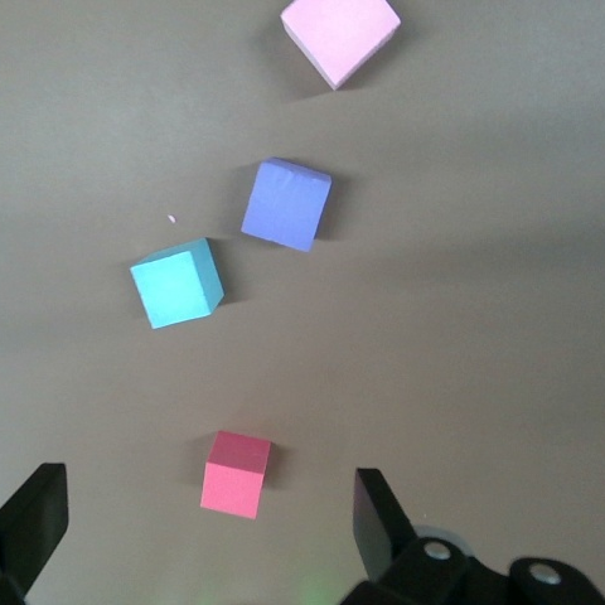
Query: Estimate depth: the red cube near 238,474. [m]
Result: Its depth is about 0.500 m.
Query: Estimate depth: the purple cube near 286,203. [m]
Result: Its depth is about 0.396 m.
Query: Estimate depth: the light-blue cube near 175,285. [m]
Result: Its depth is about 0.437 m.
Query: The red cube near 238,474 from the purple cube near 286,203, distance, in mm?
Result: roughly 278 mm
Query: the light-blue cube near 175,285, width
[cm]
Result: That'd be about 7.7 cm.
